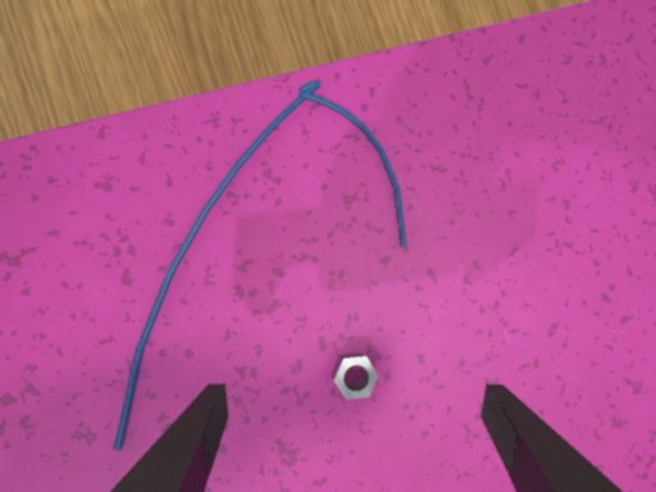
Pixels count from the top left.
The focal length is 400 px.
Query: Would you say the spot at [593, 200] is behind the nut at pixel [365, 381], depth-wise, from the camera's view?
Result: Yes
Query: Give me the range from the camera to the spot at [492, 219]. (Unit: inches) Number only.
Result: 8.8
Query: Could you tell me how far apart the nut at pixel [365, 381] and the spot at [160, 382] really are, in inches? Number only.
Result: 3.9
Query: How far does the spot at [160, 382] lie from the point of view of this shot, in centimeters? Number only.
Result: 18.8
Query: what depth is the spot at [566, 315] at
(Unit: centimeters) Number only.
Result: 22.8
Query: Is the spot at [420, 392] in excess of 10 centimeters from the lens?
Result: Yes
